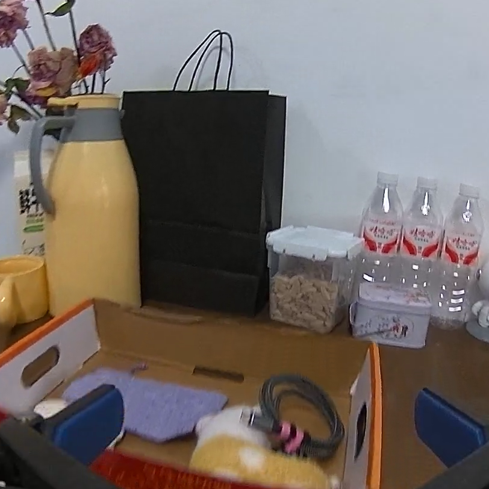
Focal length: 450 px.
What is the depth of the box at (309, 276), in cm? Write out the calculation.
Physical size ~ 12.2 cm
Edges: (268, 267), (352, 287)
Apparent size = sqrt((352 - 268)**2 + (287 - 267)**2) = 86 px
Distance = focal length * physical size / apparent size = 450 * 12.2 / 86 = 63.8 cm
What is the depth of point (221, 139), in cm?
60.2
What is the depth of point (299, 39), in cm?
63.1
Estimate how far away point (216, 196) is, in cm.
62.9
